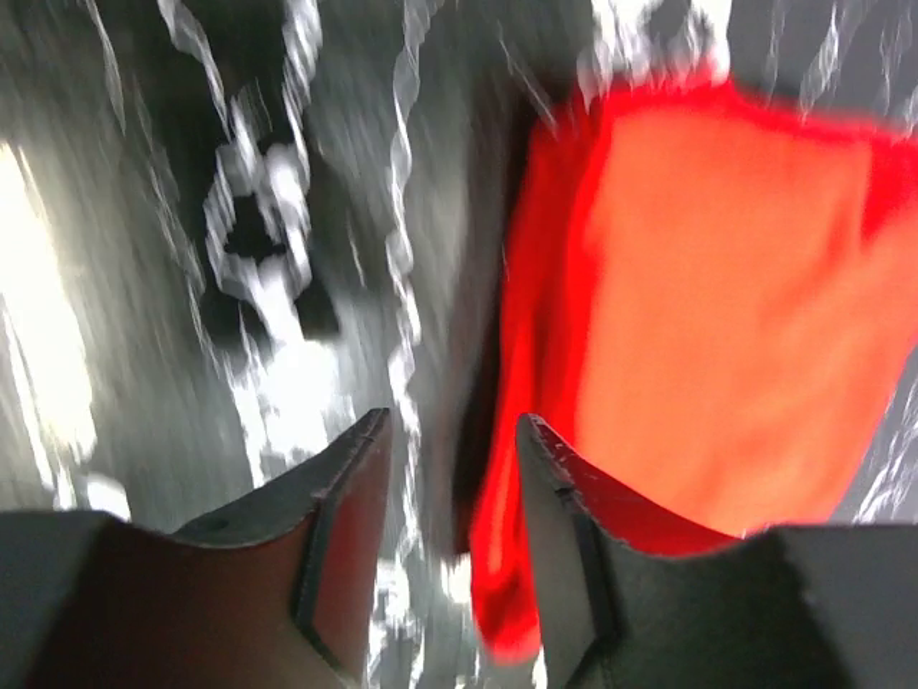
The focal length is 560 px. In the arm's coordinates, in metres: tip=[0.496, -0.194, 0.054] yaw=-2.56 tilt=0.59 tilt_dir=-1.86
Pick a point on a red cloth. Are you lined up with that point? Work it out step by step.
Red cloth: at (709, 319)
Going straight down, the gripper lands at: (401, 358)
Gap right in the picture: about 0.103 m
Gap up in the picture: about 0.006 m
Picture right, in the arm's axes = (cos(yaw), sin(yaw)) = (cos(-2.56), sin(-2.56)) = (-0.836, -0.549)
Picture up, in the arm's axes = (-sin(yaw), cos(yaw)) = (0.549, -0.836)
Move = gap right * picture right + gap up * picture up = 0.103 * (-0.836, -0.549) + 0.006 * (0.549, -0.836) = (-0.083, -0.062) m
Target = tip + move = (0.496, -0.194) + (-0.083, -0.062) = (0.413, -0.256) m
Distance to move = sqrt((-0.083)^2 + (-0.062)^2) = 0.104 m
Lined up (within 0.02 m)? 0.104 >= 0.02, so no
